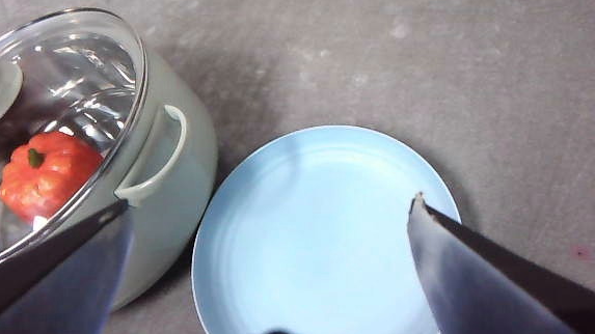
Measured from the orange pumpkin, is the plate near (302, 254) up or down in the camera frame?
Answer:
Down
Is the plate near (302, 254) offset to the right relative to the end effector? Return a boolean.
Answer:
True
As the image shows it, is the orange pumpkin left or right of the plate near (302, 254)?
Answer:
Left
Which side of the lid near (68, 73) are the jaws on in the picture, left or right?
Answer:
Right
